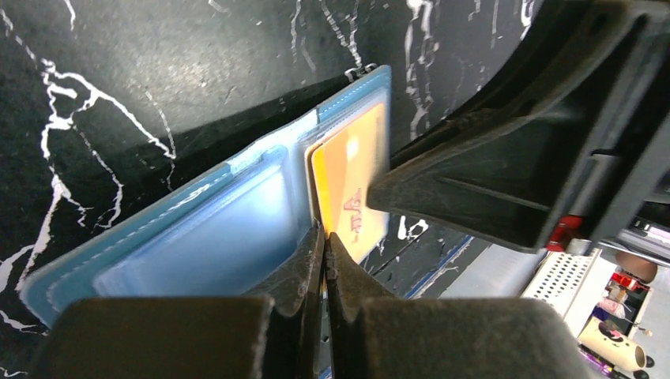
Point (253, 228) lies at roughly 5.4 inches from the camera.
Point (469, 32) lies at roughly 8.2 inches from the camera.
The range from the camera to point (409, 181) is 6.6 inches.
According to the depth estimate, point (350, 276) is 3.6 inches from the camera.
